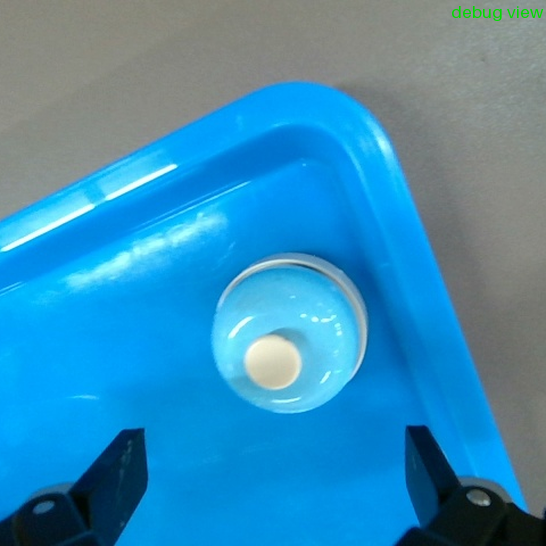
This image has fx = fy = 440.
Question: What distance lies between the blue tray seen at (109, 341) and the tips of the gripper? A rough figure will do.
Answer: 0.10 m

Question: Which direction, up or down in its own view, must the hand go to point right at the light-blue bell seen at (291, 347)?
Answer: up

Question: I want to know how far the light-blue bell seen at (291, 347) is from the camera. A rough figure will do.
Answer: 0.15 m

